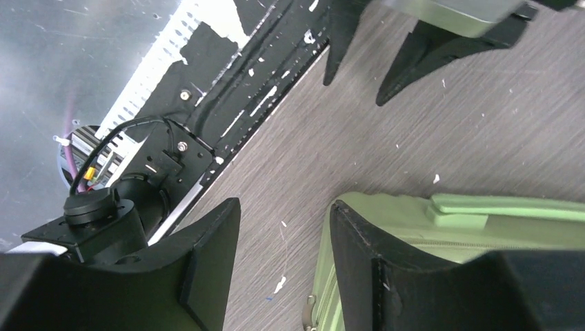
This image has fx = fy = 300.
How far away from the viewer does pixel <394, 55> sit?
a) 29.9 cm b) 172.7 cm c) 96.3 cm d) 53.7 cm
a)

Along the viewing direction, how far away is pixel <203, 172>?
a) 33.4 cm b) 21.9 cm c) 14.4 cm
a)

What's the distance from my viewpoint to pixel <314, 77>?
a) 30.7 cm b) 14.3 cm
a)

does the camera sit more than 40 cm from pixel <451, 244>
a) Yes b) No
b)

